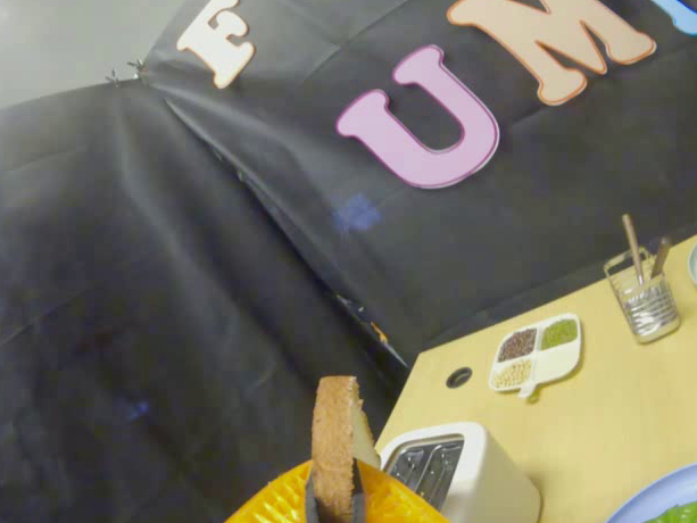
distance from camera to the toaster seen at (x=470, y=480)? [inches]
around 8.3 in
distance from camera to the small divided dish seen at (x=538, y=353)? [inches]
around 21.2 in
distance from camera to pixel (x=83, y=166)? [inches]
around 27.1 in
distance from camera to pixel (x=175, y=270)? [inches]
around 28.2 in
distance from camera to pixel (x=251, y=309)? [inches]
around 30.8 in
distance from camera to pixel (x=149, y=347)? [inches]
around 23.7 in
